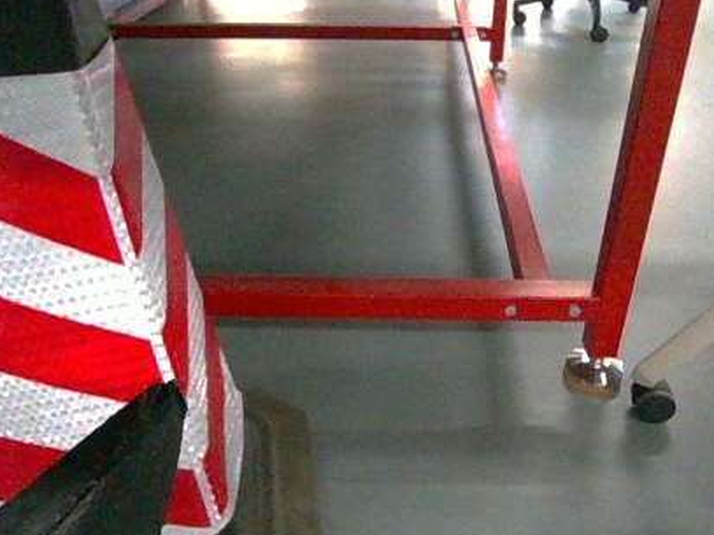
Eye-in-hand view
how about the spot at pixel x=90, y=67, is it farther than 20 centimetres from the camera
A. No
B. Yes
B. Yes

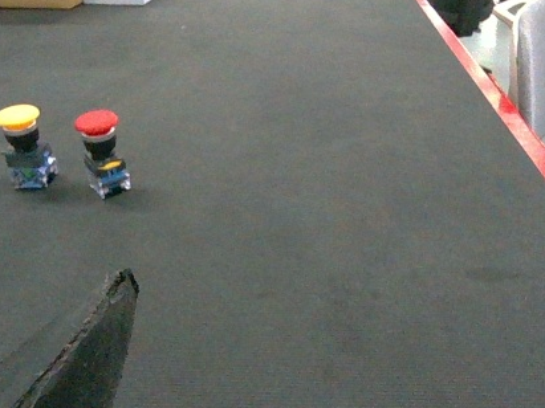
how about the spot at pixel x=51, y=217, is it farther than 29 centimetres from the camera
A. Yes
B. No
A. Yes

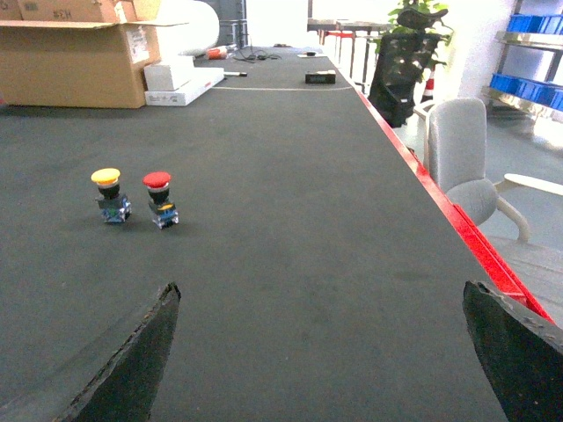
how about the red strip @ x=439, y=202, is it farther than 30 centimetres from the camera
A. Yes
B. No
A. Yes

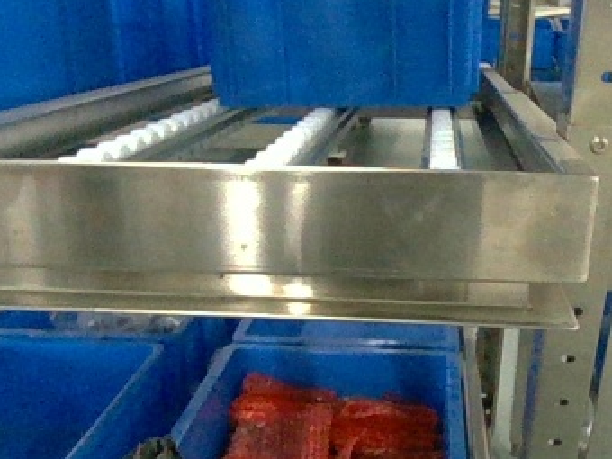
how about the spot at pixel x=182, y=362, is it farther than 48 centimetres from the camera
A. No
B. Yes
B. Yes

